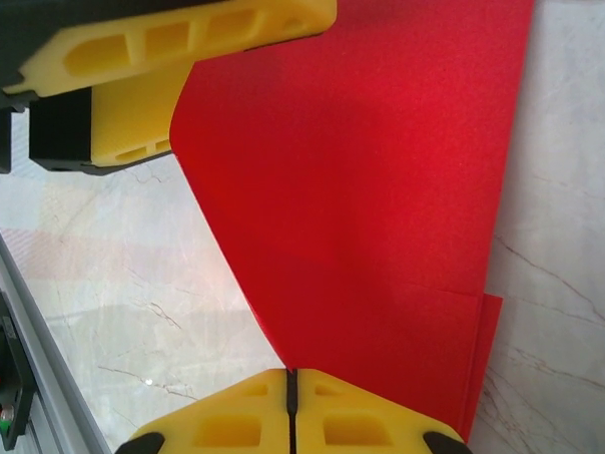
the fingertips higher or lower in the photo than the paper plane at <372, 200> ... lower
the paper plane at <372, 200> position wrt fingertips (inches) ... right 0.9, then up 1.3, then forward 1.5
